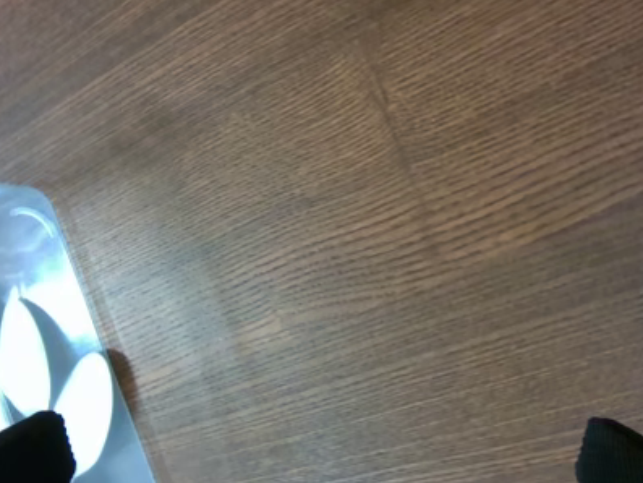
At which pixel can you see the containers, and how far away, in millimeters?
(123, 480), 259 millimeters

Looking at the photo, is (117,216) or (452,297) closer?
(452,297)

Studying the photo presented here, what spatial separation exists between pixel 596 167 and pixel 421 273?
0.074 m

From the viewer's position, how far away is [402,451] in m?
0.215

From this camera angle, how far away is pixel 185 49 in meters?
0.237

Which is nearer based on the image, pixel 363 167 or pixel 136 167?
pixel 363 167

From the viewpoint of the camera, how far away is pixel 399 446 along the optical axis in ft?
0.707

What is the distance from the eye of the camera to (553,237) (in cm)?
19.4

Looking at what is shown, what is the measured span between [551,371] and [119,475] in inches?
8.25

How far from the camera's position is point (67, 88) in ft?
0.846

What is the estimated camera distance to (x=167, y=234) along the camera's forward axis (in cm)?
24.5

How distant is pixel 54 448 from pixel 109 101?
0.198 m

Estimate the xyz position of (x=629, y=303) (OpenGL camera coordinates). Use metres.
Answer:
(0.111, -0.022, -0.187)

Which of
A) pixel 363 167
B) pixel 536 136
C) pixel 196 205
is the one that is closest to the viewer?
pixel 536 136

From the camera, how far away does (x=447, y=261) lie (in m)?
0.206

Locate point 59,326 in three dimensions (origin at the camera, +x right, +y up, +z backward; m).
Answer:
(-0.133, -0.043, -0.265)

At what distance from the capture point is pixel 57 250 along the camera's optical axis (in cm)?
26.3

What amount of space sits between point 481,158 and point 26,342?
241 millimetres
